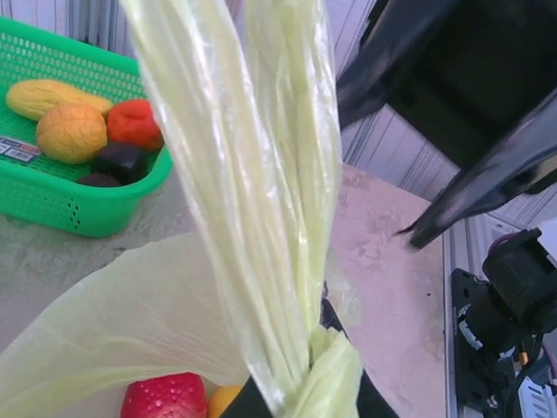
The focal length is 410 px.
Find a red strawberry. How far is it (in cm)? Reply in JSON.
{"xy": [164, 403], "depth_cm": 27.9}
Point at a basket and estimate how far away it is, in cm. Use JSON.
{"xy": [6, 51], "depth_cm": 53.5}
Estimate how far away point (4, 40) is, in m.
0.530
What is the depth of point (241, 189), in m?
0.062
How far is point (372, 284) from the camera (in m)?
0.517
